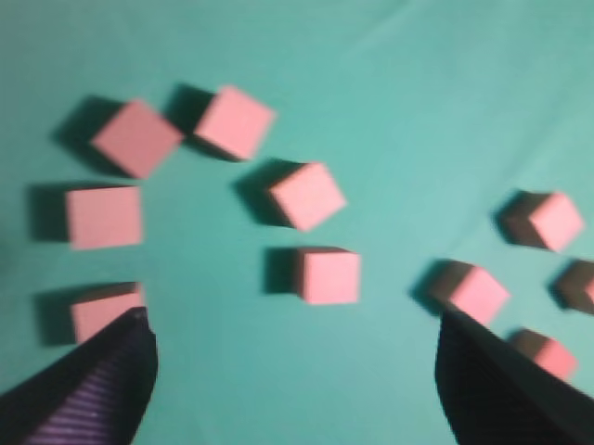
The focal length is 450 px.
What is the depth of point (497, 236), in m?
0.34
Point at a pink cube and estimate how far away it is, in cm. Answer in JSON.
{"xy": [104, 215], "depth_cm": 23.7}
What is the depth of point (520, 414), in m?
0.08
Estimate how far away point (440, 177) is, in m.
0.33
